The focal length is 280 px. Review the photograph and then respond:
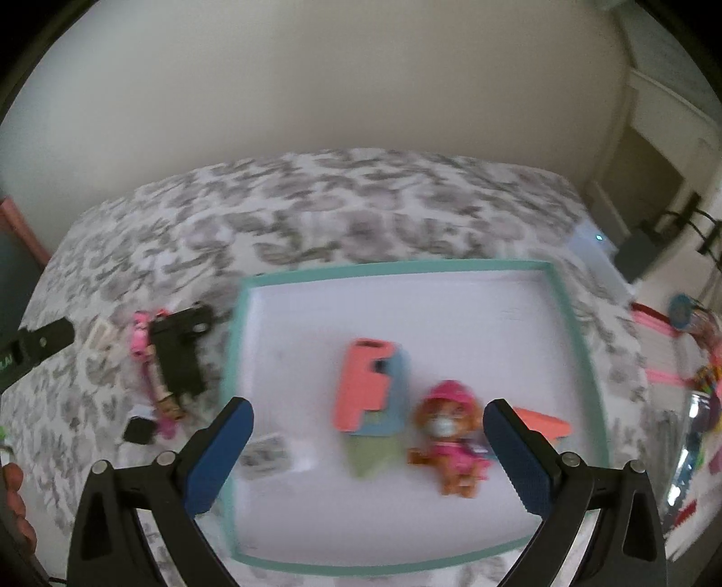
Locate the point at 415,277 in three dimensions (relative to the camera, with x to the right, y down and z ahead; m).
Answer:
(0.044, -0.036, 0.241)

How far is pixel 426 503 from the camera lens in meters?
0.16

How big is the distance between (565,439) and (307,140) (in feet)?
1.80

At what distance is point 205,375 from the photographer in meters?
0.22

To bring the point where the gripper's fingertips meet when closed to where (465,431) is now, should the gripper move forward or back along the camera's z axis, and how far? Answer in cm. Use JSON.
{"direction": "forward", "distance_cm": 3.3}

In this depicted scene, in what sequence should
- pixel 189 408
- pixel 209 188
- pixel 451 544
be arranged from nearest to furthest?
pixel 451 544 < pixel 189 408 < pixel 209 188

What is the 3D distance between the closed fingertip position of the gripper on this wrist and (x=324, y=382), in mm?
90

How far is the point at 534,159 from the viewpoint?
376 millimetres

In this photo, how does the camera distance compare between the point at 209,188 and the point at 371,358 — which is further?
the point at 209,188

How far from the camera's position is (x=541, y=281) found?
9.39 inches

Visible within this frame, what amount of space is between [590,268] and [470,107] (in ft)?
1.01

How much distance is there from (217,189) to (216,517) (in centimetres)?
43.8

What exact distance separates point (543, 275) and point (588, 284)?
0.274 ft

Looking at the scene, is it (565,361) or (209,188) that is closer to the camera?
(565,361)

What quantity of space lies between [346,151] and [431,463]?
16.97 inches

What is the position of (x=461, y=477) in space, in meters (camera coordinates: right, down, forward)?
(0.062, 0.104, 0.152)

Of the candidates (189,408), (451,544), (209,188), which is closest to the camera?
(451,544)

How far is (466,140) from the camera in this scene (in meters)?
0.38

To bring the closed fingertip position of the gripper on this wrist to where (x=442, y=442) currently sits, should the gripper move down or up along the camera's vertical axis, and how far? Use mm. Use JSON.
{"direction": "down", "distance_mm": 44}

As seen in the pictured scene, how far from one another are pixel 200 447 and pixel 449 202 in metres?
0.34

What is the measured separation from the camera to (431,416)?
0.545 ft

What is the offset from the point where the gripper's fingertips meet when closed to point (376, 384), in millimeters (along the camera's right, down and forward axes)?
(6, 9, 59)

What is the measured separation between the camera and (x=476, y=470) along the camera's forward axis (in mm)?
153

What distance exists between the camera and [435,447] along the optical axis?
0.16m

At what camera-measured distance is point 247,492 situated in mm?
170

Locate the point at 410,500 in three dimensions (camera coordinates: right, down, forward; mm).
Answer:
(32, 130, 165)

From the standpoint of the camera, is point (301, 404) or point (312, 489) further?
point (301, 404)
